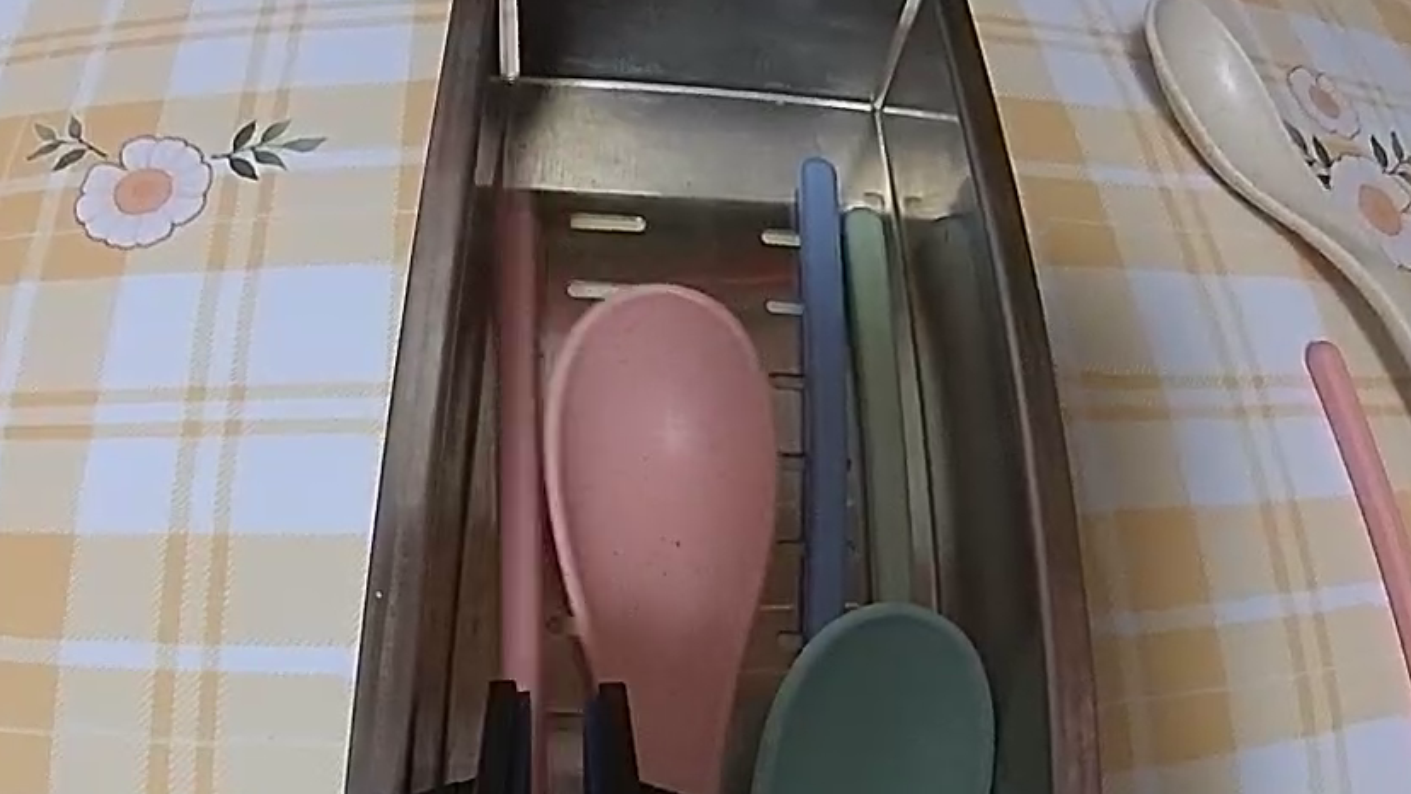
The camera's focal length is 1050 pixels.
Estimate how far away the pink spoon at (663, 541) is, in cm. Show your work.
Physical span ≈ 3.2 cm
Edges: (556, 541), (771, 541)
Span in the image = 771 − 556 = 215 px
Depth = focal length × physical span / span in the image = 1050 × 3.2 / 215 = 15.6 cm
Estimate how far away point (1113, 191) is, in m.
0.210
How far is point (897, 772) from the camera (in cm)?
13.4
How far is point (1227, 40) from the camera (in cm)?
20.8
